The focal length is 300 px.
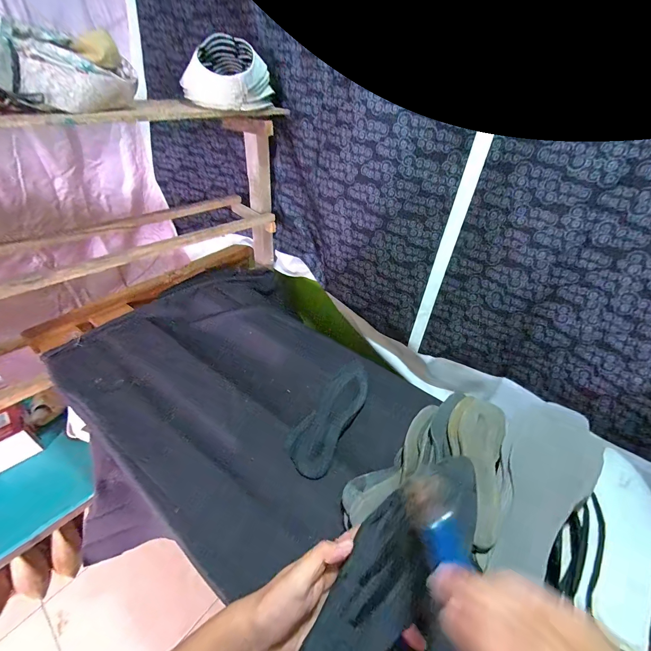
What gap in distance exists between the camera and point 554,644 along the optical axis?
13.2cm

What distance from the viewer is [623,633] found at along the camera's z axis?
32.8cm

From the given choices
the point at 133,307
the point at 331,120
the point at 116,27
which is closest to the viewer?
the point at 331,120

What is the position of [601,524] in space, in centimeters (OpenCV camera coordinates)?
(37.3, 26.8, 41.0)

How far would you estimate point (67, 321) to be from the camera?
73.6cm

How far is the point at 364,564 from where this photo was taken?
0.253 metres

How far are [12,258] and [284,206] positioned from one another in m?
0.791

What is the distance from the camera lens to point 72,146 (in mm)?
928

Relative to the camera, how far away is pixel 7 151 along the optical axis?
80.4 centimetres

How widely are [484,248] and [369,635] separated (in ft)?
2.086

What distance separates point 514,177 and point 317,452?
605 millimetres

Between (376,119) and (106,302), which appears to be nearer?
(376,119)

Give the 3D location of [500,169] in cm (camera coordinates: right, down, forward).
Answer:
(31.9, -28.4, 55.1)

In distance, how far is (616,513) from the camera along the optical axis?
418 mm

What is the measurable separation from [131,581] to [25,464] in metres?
0.765

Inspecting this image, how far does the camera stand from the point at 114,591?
3.665ft

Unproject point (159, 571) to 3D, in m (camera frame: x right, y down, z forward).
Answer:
(-0.654, 0.972, 1.197)

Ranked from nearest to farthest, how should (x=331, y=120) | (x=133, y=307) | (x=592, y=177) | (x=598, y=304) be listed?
(x=592, y=177)
(x=598, y=304)
(x=331, y=120)
(x=133, y=307)

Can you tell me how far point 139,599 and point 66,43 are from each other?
5.418 ft

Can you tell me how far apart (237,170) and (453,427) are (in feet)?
3.308

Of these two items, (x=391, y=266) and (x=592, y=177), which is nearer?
(x=592, y=177)

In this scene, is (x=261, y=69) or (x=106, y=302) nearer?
(x=261, y=69)

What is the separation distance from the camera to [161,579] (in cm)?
119.4
